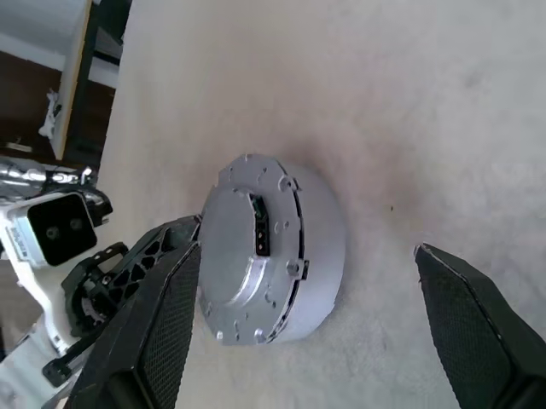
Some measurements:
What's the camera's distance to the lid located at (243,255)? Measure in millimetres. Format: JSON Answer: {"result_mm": 157}
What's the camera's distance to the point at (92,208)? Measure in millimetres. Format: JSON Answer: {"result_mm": 247}
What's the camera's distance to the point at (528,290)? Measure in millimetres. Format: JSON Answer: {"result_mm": 106}
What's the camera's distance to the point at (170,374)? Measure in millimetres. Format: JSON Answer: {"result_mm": 72}
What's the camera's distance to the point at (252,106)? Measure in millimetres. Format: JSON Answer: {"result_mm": 250}
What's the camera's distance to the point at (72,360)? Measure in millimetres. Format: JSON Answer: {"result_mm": 189}
